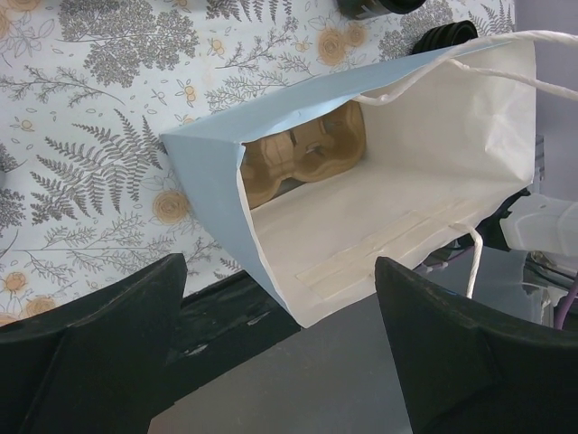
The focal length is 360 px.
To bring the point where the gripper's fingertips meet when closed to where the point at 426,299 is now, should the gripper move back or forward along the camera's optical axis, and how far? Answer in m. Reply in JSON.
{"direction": "back", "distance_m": 0.055}

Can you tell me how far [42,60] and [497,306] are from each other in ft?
2.838

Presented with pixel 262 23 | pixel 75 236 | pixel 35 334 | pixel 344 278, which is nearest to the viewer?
pixel 35 334

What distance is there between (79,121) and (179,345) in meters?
0.292

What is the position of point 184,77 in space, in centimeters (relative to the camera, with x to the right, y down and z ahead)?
(-10.8, -15.9, 39.3)

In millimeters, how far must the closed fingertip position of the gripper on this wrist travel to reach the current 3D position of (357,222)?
170

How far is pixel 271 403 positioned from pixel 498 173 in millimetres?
458

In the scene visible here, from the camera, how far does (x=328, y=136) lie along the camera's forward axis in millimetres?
446

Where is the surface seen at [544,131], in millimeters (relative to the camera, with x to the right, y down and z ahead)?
(509, -172, 679)

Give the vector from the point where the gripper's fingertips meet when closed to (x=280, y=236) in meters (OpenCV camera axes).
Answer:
(0.000, -0.003, 0.182)

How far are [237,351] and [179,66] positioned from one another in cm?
37.3

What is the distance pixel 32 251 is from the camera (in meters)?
0.366

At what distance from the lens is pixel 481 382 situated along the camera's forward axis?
68 mm

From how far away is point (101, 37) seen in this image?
0.352 meters

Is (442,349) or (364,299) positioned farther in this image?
(364,299)

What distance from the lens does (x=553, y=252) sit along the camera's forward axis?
0.422 meters

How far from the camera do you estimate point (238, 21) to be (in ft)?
1.328

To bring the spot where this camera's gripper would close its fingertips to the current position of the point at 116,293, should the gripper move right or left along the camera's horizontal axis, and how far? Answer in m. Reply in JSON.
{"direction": "left", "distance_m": 0.044}

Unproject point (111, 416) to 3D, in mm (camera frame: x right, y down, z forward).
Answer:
(-41, 47, 85)

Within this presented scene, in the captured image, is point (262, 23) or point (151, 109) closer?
point (151, 109)

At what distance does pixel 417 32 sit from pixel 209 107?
33.3 cm

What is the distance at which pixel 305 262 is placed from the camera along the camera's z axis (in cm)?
27.0

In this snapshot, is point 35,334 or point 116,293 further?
point 116,293

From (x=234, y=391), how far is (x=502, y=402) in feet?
1.663

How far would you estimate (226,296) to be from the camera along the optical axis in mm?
473

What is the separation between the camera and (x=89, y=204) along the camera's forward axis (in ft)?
1.246

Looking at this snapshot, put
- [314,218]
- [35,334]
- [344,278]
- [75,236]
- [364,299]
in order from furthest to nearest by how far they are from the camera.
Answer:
[364,299]
[75,236]
[314,218]
[344,278]
[35,334]
